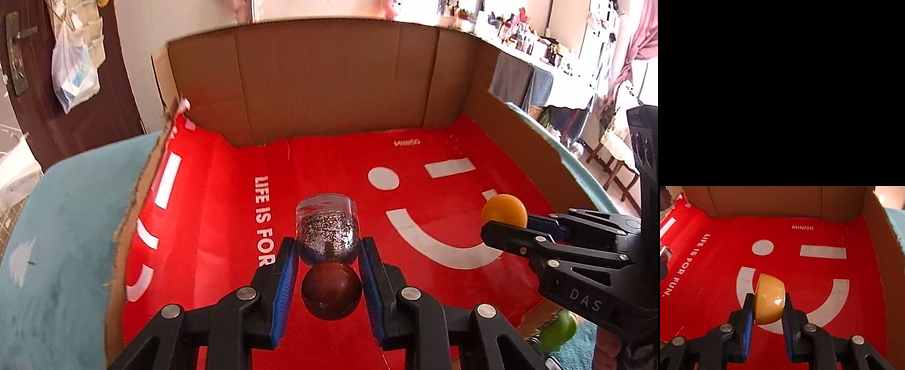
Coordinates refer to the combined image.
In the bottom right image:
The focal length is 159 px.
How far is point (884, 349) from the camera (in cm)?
8.8
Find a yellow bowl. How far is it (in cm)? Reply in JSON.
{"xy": [770, 298], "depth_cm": 9.8}
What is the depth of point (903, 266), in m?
0.087
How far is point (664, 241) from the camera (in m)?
0.256
